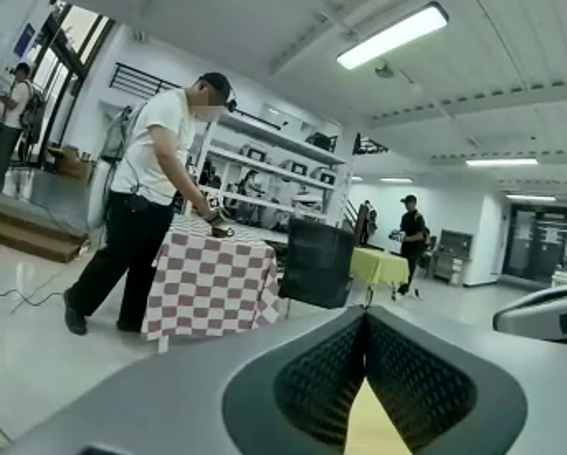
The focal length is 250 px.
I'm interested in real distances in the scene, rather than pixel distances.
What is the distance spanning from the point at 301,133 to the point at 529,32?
21.299ft

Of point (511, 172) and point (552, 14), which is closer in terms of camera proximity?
point (552, 14)

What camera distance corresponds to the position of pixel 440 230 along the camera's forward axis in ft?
15.99

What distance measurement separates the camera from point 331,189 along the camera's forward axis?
3581 millimetres

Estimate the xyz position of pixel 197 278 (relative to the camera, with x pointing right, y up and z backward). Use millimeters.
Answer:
(-488, -291, -1462)

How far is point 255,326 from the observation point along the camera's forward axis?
1.59 m

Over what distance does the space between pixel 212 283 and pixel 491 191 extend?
5.76 metres

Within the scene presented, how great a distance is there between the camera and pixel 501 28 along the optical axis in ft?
3.77

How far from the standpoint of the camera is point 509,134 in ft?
8.79

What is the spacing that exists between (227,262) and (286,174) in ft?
6.25

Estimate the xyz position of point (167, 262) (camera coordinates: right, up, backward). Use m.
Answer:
(-0.623, -0.192, -1.377)

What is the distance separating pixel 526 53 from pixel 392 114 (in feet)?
7.94

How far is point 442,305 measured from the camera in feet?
11.36

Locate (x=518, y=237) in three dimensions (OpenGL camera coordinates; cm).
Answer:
(537.6, -45.7, -418.0)

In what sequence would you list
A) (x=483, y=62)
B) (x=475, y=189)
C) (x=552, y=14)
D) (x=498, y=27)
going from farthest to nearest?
(x=475, y=189)
(x=483, y=62)
(x=498, y=27)
(x=552, y=14)

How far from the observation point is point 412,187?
534.0cm

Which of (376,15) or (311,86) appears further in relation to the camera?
(311,86)

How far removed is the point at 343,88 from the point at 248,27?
64.04 inches

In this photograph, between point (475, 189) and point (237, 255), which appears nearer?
point (237, 255)

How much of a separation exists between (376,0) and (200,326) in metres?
2.60

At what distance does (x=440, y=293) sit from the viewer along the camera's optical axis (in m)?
4.12

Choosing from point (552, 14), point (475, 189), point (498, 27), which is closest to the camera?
point (552, 14)

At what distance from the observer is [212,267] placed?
58.20 inches
